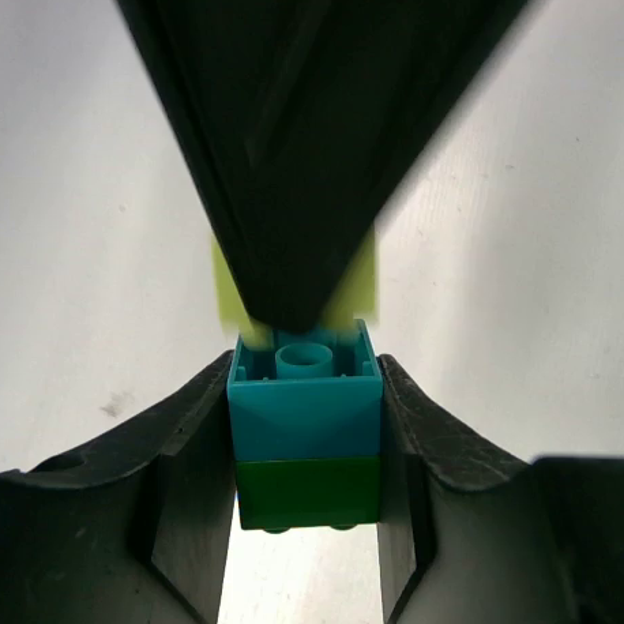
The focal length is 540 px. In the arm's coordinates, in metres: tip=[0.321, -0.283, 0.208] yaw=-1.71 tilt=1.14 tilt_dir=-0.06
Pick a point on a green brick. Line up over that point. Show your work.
Green brick: pixel (323, 491)
Where the gripper would land: (305, 365)
Gap right in the image: about 0.009 m
Gap up in the image: about -0.031 m
Image right, in the arm's axes = (cos(yaw), sin(yaw)) = (cos(-1.71), sin(-1.71)) = (-0.139, -0.990)
Image up, in the arm's axes = (-sin(yaw), cos(yaw)) = (0.990, -0.139)
Move = gap right * image right + gap up * image up = 0.009 * (-0.139, -0.990) + (-0.031) * (0.990, -0.139) = (-0.032, -0.005) m
Goal = tip + move = (0.321, -0.283) + (-0.032, -0.005) = (0.289, -0.288) m
Distance to move = sqrt((-0.032)^2 + (-0.005)^2) = 0.032 m
Lined up to begin with (within 0.02 m)? 0.032 >= 0.02, so no
